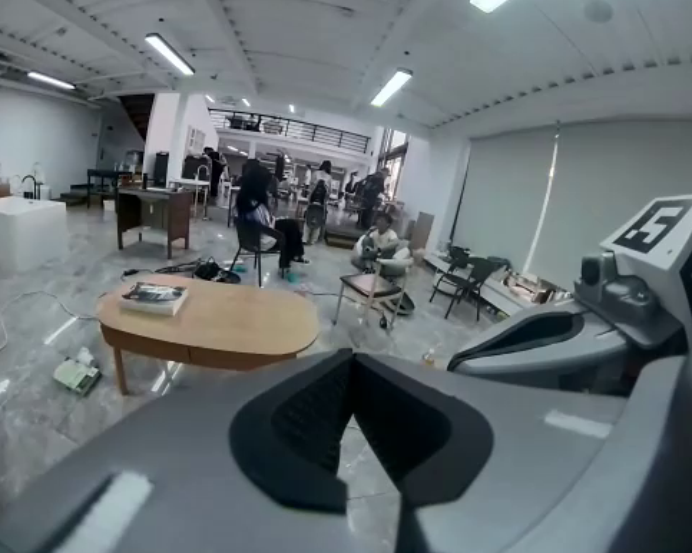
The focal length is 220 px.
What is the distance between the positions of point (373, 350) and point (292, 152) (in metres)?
5.022

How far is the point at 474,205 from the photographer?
10.901ft

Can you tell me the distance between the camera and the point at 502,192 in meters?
2.737

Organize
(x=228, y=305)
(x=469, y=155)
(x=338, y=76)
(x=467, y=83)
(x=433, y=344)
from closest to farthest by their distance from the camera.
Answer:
(x=228, y=305) < (x=433, y=344) < (x=467, y=83) < (x=338, y=76) < (x=469, y=155)

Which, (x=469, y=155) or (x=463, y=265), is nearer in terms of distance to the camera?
(x=463, y=265)

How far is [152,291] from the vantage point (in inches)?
31.15

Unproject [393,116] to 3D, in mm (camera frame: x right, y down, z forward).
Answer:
(1013, -3382, 3800)

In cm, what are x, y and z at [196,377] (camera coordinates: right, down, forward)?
(-85.7, 60.9, 108.6)

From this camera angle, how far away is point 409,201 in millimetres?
5107

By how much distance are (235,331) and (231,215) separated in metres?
4.040

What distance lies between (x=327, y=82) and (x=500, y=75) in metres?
2.749

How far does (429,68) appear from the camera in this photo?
1940 mm

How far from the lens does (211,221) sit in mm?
3970

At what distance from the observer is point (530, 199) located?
226.1 centimetres

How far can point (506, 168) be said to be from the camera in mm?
2608

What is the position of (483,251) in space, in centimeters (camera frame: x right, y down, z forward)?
(222.8, -36.0, 313.8)

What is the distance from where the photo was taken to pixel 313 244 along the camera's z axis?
13.156 feet

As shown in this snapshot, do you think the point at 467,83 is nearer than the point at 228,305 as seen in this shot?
No

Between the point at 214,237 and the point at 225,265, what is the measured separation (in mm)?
1200

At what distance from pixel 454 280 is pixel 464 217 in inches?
74.64

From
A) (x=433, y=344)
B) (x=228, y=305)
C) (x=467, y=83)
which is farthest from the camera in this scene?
(x=467, y=83)

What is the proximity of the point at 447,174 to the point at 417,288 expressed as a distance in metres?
2.469

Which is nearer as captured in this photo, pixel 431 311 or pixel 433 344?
pixel 433 344
